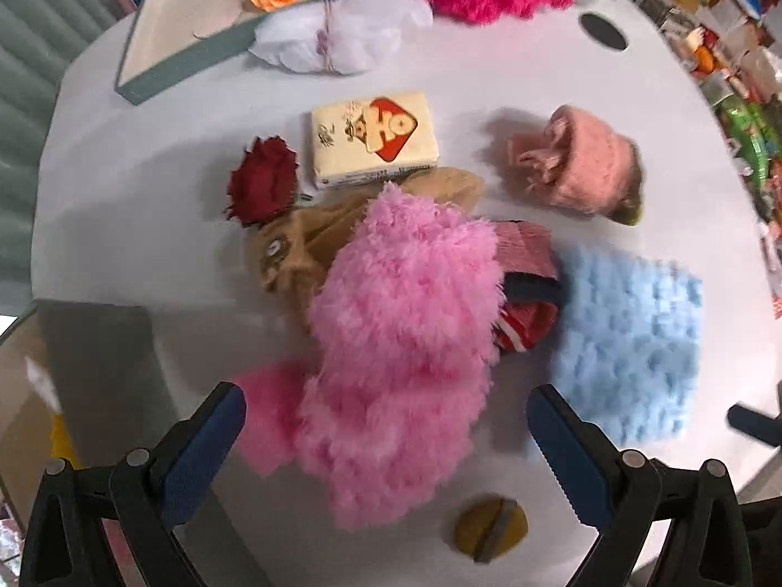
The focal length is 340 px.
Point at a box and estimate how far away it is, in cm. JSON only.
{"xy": [373, 138], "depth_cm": 18.2}
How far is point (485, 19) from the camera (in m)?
0.20
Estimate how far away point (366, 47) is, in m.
0.18
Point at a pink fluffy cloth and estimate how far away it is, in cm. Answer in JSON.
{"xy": [407, 307], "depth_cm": 12.2}
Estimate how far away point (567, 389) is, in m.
0.17
